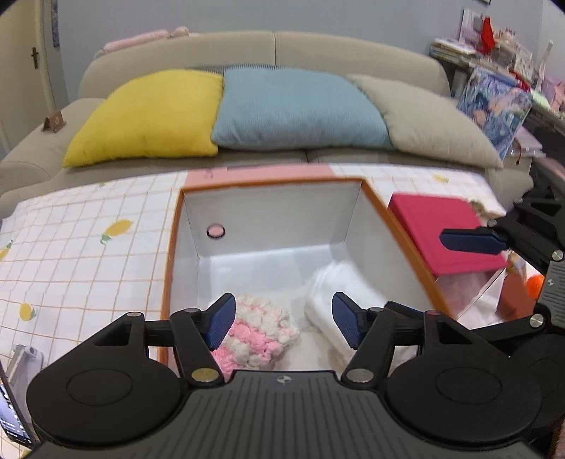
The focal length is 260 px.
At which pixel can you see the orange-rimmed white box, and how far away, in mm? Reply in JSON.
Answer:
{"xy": [398, 226], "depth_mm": 242}

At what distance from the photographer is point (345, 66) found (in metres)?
1.03

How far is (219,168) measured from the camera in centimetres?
52.9

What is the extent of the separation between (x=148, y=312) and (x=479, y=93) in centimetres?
121.3

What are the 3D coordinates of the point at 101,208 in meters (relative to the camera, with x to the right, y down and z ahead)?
(-0.349, -0.053, 0.415)

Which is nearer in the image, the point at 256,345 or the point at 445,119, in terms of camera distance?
the point at 256,345

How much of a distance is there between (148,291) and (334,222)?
0.26 m

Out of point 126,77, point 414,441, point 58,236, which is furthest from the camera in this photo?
point 126,77

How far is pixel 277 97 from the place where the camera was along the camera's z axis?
564 mm

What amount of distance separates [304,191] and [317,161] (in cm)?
32.9

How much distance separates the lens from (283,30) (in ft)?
3.40

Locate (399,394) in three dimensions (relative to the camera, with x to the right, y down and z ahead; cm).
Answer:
(2.8, 3.8, 5.0)

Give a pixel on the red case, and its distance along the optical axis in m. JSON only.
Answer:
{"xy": [425, 220], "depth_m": 0.249}

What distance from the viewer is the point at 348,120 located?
21.80 inches

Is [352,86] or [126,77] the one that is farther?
[126,77]

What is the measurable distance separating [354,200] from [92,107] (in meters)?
1.11

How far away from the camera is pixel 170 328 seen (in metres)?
0.09

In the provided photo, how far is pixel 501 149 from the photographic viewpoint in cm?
66.9

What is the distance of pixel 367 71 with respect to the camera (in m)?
1.05
